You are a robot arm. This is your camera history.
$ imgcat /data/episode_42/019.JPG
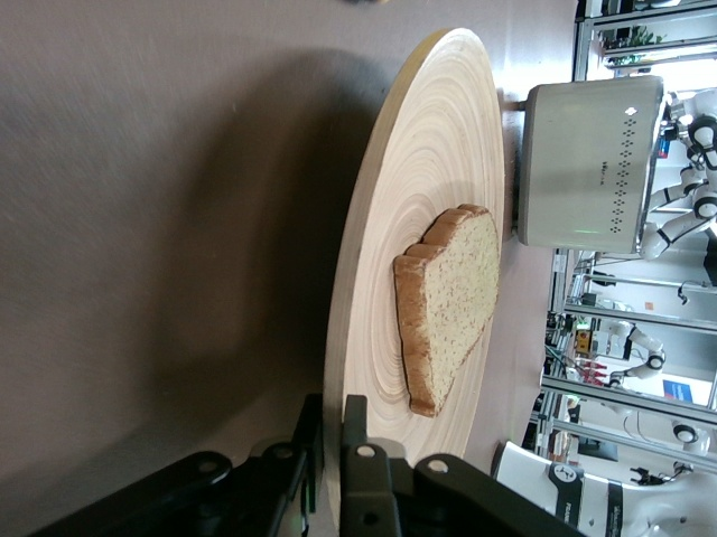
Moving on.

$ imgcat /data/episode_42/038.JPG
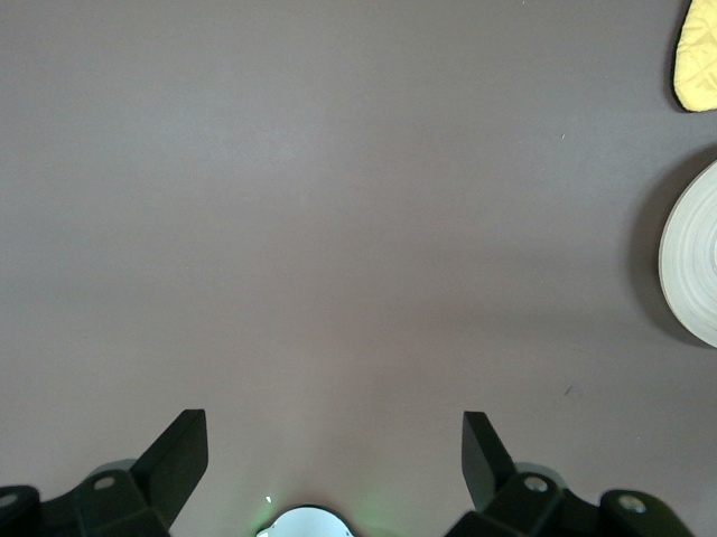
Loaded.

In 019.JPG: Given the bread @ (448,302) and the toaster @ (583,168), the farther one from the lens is the toaster.
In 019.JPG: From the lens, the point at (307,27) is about 200mm away.
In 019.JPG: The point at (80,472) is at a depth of 131mm.
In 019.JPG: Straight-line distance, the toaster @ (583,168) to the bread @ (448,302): 454mm.
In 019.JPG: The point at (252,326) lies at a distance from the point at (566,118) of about 571mm.
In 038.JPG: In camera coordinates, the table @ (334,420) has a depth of 694mm.
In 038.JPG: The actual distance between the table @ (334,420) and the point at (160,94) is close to 551mm.
